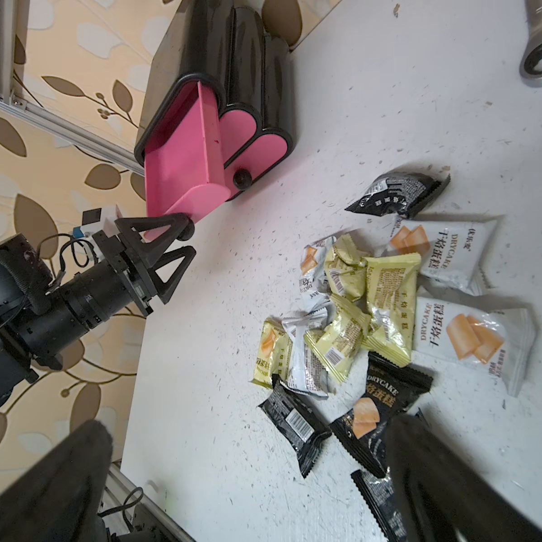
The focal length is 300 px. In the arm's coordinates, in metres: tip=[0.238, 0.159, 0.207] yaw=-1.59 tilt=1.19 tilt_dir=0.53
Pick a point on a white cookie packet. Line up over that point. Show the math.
White cookie packet: pixel (450, 243)
Where the gripper would land: (481, 432)
Gap right in the picture ≈ 0.019 m (as if seen from straight overhead; perspective puts the point's pixel left of the landing spot)
Gap up in the picture ≈ 0.127 m
Picture right, in the arm's axes = (cos(yaw), sin(yaw)) = (cos(-1.59), sin(-1.59)) = (-0.019, -1.000)
Picture up, in the arm's axes = (-sin(yaw), cos(yaw)) = (1.000, -0.019)
Move = gap right × picture right + gap up × picture up = 0.019 × (-0.019, -1.000) + 0.127 × (1.000, -0.019) = (0.127, -0.021) m
Goal = tip + move = (0.238, 0.159) + (0.127, -0.021) = (0.365, 0.138) m
Distance to move = √(0.127² + (-0.021)²) = 0.129 m
Lined up before the move (within 0.02 m)? 0.129 ≥ 0.02, so no
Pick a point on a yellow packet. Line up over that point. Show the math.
Yellow packet: pixel (393, 272)
Where the gripper would land: (481, 432)
Gap right in the picture ≈ -0.023 m
Gap up in the picture ≈ 0.115 m
Picture right, in the arm's axes = (cos(yaw), sin(yaw)) = (cos(-1.59), sin(-1.59)) = (-0.019, -1.000)
Picture up, in the arm's axes = (-sin(yaw), cos(yaw)) = (1.000, -0.019)
Move = gap right × picture right + gap up × picture up = -0.023 × (-0.019, -1.000) + 0.115 × (1.000, -0.019) = (0.115, 0.021) m
Goal = tip + move = (0.238, 0.159) + (0.115, 0.021) = (0.353, 0.180) m
Distance to move = √(0.115² + 0.021²) = 0.117 m
Lined up before the move (within 0.02 m)? 0.117 ≥ 0.02, so no
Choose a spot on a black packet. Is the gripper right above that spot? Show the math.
Black packet: pixel (291, 414)
Where the gripper would land: (481, 432)
Gap right in the picture ≈ -0.156 m
Gap up in the picture ≈ 0.012 m
Picture right, in the arm's axes = (cos(yaw), sin(yaw)) = (cos(-1.59), sin(-1.59)) = (-0.019, -1.000)
Picture up, in the arm's axes = (-sin(yaw), cos(yaw)) = (1.000, -0.019)
Move = gap right × picture right + gap up × picture up = -0.156 × (-0.019, -1.000) + 0.012 × (1.000, -0.019) = (0.015, 0.156) m
Goal = tip + move = (0.238, 0.159) + (0.015, 0.156) = (0.253, 0.315) m
Distance to move = √(0.015² + 0.156²) = 0.157 m
Lined up (within 0.02 m)? 0.157 ≥ 0.02, so no
